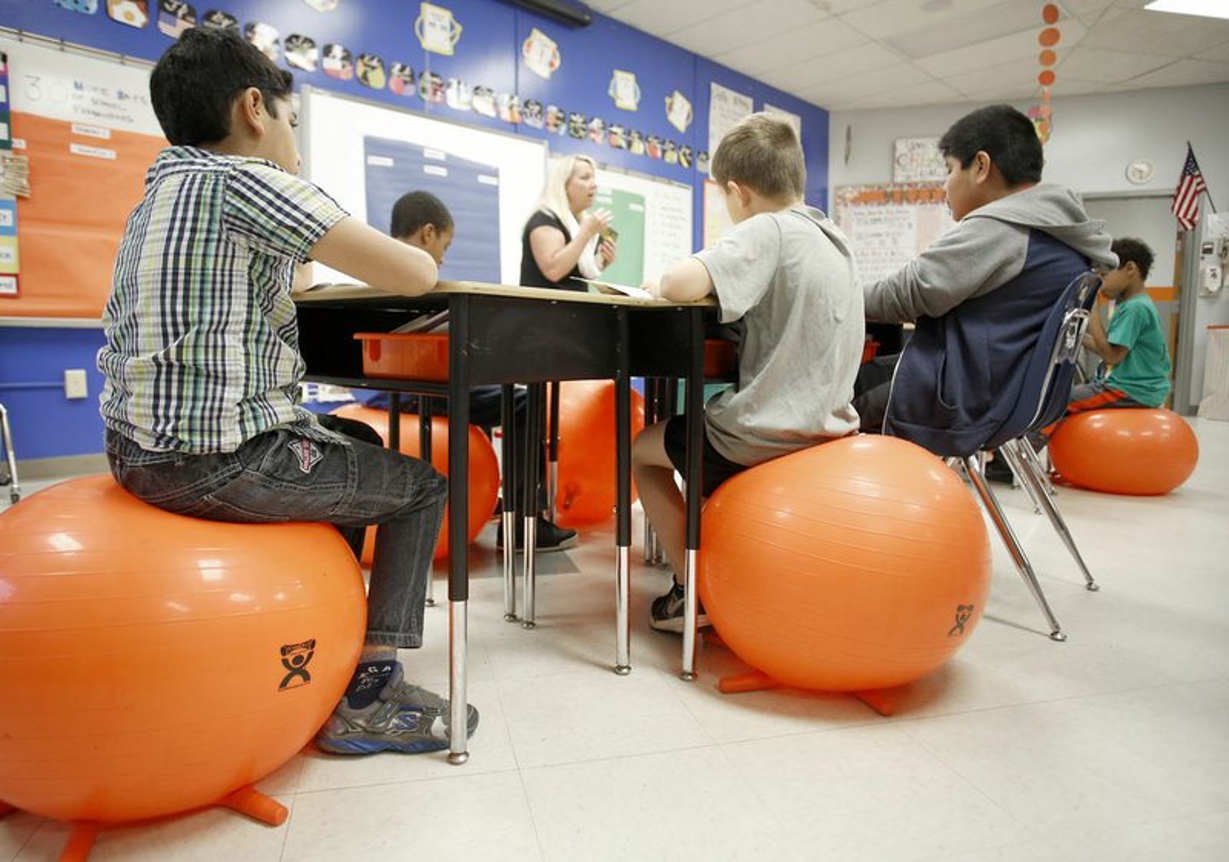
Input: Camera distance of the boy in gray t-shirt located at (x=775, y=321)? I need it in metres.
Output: About 1.710 m.
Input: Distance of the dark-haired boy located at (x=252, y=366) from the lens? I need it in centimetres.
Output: About 132.2 cm.
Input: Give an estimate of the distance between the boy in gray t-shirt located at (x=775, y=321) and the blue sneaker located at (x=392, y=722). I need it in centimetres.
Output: About 98.2 cm.
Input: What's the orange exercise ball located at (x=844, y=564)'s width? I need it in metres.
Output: About 0.496 m.
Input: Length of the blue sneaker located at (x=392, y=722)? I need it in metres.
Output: About 0.266 m.
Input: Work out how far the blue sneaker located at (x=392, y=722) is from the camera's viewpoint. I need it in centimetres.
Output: About 149.8 cm.
